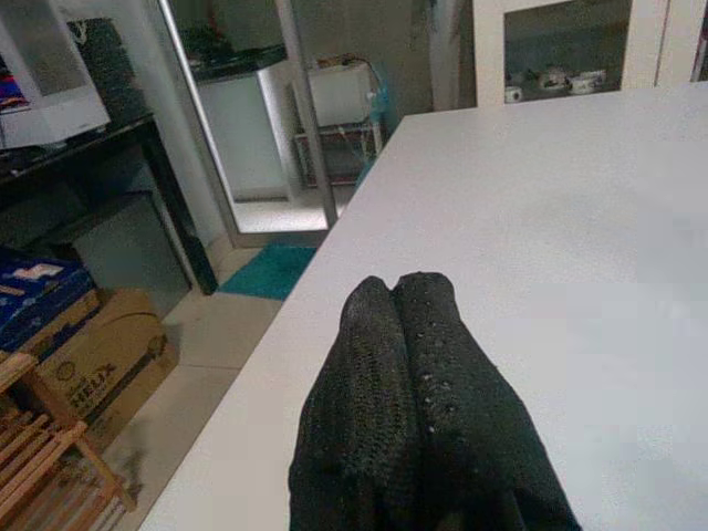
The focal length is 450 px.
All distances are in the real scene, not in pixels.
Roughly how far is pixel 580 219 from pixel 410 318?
0.345 metres

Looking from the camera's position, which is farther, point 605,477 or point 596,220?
point 596,220

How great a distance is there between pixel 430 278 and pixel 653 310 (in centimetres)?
23.4

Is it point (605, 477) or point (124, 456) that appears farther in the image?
point (124, 456)

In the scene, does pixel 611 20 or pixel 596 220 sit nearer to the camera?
pixel 596 220

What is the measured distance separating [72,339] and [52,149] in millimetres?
509

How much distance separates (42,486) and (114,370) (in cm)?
29.1

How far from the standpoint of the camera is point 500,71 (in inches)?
40.12

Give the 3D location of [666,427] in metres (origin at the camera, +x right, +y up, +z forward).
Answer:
(0.135, -0.071, 0.201)

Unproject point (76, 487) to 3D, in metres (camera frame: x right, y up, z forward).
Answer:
(-0.653, -0.498, 1.023)

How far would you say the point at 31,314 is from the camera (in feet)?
3.313

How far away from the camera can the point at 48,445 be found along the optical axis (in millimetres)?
864

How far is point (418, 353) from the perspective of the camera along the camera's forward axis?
7.0 cm

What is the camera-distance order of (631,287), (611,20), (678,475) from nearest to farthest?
(678,475) < (631,287) < (611,20)

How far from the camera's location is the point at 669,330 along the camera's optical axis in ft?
0.831

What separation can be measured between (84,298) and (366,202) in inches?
38.47

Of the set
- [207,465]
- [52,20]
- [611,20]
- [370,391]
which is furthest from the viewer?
[52,20]

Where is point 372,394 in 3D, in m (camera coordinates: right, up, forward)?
(0.001, -0.017, 0.062)

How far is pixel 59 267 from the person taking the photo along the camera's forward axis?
112.0 cm

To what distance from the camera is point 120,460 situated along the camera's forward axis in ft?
3.719

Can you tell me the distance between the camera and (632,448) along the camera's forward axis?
0.641ft

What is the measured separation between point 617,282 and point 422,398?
284mm

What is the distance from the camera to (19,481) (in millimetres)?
821
